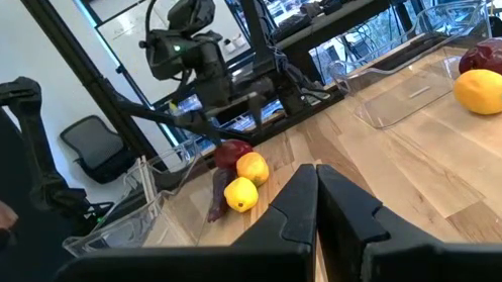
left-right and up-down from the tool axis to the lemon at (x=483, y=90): right: 234 millimetres and down: 52 millimetres
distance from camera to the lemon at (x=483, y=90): 412 millimetres
